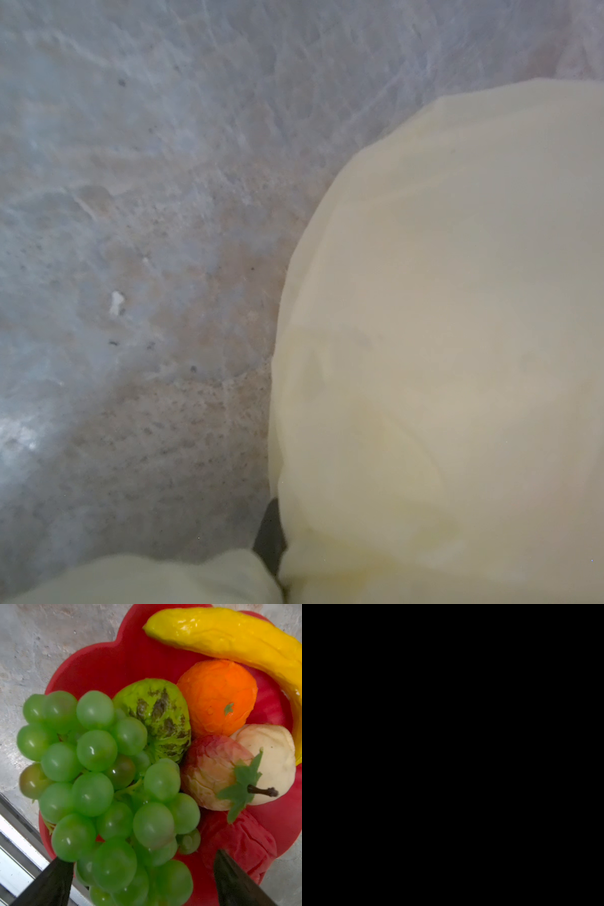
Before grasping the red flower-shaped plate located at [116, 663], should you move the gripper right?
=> No
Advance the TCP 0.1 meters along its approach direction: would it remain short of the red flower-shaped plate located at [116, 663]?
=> No
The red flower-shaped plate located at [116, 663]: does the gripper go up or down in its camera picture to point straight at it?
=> Up
